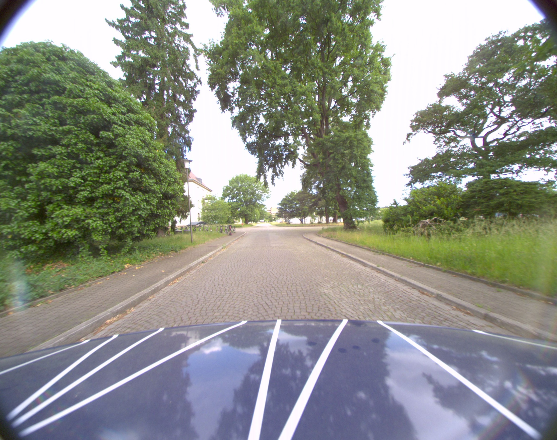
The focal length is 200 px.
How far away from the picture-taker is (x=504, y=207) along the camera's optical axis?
9909 millimetres

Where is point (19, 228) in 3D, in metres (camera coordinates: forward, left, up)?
(5.02, 6.68, -0.16)

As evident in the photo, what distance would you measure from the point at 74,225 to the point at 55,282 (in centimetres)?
151

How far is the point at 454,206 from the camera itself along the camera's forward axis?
11690mm

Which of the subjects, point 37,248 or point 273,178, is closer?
point 37,248

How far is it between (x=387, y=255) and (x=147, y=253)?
388 inches

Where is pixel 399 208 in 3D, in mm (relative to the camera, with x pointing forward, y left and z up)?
(13388, -8183, 920)

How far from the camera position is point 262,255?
30.5 ft

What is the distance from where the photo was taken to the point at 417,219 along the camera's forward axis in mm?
12284

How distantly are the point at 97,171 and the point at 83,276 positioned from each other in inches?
116

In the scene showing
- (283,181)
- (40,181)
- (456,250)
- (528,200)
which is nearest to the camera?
(40,181)

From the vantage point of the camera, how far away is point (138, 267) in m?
6.89

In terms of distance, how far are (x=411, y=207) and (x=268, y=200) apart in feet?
184

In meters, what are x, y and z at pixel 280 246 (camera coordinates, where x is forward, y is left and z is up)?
(12.83, -0.08, -1.58)

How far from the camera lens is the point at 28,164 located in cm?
526

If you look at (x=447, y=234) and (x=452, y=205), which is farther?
(x=452, y=205)

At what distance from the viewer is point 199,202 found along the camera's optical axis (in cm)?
5227

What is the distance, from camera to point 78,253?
18.7ft

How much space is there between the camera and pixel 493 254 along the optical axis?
5425mm

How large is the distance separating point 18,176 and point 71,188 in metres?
1.14

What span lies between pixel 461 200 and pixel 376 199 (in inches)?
465

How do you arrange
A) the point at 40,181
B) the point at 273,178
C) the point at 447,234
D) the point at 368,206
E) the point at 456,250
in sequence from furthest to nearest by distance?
the point at 273,178, the point at 368,206, the point at 447,234, the point at 456,250, the point at 40,181

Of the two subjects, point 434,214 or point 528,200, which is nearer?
point 528,200
